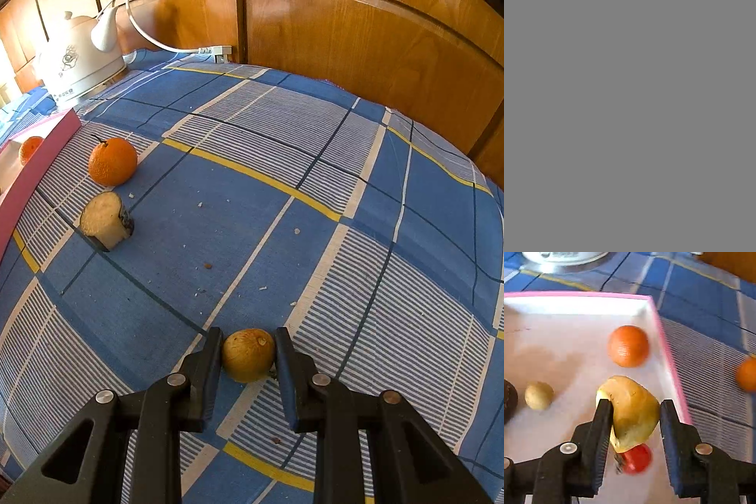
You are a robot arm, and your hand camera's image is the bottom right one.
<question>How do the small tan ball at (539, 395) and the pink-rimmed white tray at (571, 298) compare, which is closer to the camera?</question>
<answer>The small tan ball, by the look of it.</answer>
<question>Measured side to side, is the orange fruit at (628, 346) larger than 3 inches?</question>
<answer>No.</answer>
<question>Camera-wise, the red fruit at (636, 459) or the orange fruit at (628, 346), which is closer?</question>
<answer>Closer: the red fruit</answer>
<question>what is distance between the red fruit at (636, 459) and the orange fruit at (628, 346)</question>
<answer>3.7 inches or so.</answer>
